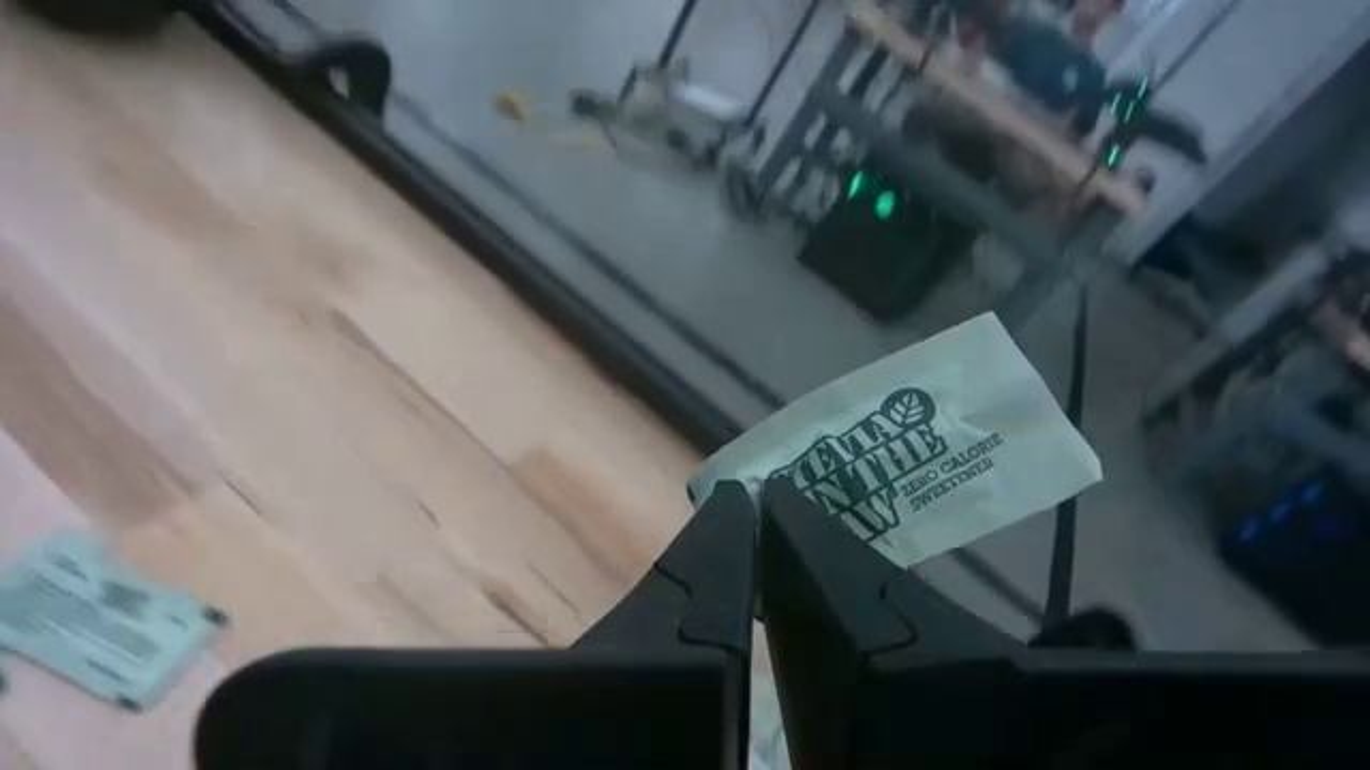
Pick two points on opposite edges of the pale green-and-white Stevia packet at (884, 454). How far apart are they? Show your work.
Actual span: about 3.2 cm
Endpoints: (849, 376), (930, 557)
Span in the image = sqrt((930 - 849)^2 + (557 - 376)^2) = 198 px
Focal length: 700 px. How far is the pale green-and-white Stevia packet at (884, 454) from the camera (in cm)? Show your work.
Depth = focal length * actual span / span in the image = 700 * 3.2 / 198 = 11.3 cm
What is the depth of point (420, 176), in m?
0.441
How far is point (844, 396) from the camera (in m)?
0.118
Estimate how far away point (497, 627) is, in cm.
27.0
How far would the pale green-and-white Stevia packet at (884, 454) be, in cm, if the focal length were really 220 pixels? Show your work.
Depth = focal length * actual span / span in the image = 220 * 3.2 / 198 = 3.6 cm
